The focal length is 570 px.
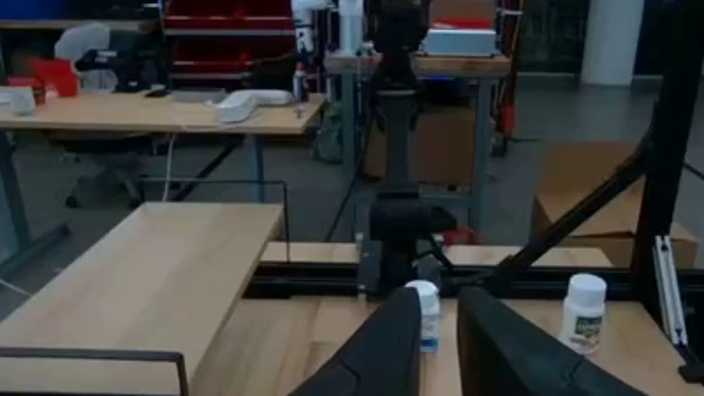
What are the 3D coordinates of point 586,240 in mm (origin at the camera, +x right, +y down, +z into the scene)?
(981, 176, 2305)

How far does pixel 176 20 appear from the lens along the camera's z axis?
4.58 meters

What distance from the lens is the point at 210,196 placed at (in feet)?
12.45

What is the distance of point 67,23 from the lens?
4.42 meters

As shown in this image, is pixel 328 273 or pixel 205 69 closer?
pixel 328 273

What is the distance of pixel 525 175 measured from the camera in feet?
13.31

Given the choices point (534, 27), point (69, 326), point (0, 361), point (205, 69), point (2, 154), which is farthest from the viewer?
point (534, 27)

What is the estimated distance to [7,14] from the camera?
451.7 cm

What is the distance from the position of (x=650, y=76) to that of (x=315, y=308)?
605.6cm

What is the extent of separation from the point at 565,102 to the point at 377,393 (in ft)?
18.92

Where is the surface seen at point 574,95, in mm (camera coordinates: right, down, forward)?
(2223, -1018, 5569)

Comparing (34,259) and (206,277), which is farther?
(34,259)

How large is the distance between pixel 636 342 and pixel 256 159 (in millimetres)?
2287

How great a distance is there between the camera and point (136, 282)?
1.926ft

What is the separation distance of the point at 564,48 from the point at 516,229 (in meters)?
3.24

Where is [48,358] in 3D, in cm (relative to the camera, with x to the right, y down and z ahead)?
(-22.0, 11.7, 42.5)

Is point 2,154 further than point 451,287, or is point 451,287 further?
point 2,154

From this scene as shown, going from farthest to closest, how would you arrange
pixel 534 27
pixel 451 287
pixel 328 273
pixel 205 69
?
1. pixel 534 27
2. pixel 205 69
3. pixel 328 273
4. pixel 451 287

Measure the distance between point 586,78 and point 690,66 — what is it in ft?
17.90

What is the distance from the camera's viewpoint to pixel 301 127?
88.88 inches

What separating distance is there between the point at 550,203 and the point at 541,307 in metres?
2.02

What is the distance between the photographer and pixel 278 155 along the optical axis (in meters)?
4.48

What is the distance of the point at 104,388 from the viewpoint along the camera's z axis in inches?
17.04
